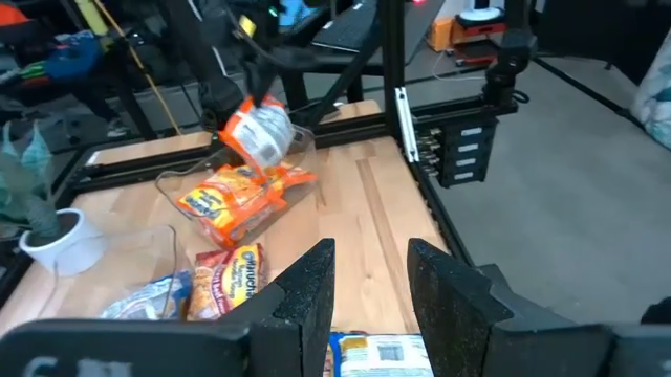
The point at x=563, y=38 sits two hundred seventy centimetres from the camera.
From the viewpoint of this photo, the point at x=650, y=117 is one hundred ninety-two centimetres away.
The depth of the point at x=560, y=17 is two hundred sixty-three centimetres.
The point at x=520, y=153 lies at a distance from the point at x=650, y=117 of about seventy-six centimetres.
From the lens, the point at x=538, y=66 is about two hundred seventy-seven centimetres away.
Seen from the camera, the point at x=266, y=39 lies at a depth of forty-seven centimetres.
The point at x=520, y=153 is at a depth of one hundred ninety-six centimetres.
